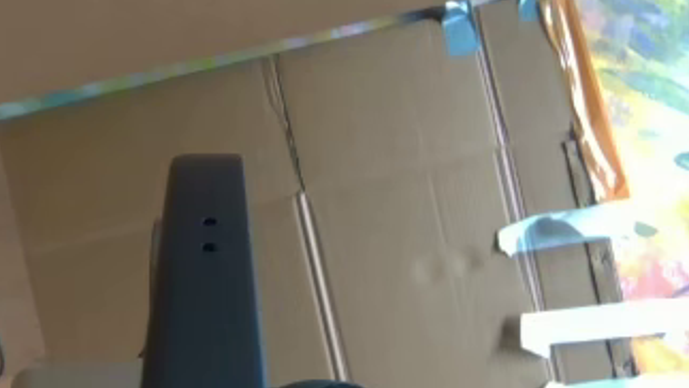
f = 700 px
How far does the camera sit from the spot at (171,386)? In m, please. Format: JSON
Answer:
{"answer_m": 0.075}
How far does the camera sit from the spot at (594,37)? In m, please. Format: JSON
Answer:
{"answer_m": 1.089}
How far does the camera sit from the spot at (594,128)? In m, please. Format: JSON
Answer:
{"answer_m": 1.083}
How far does the camera sit from the spot at (611,99)? In m, please. Format: JSON
Answer:
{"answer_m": 1.090}
How far does the camera sit from the spot at (148,128)? In m, please. Format: JSON
Answer:
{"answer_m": 1.035}
How far does the camera sit from the spot at (410,20)? In m, please. Format: JSON
Answer:
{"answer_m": 1.061}
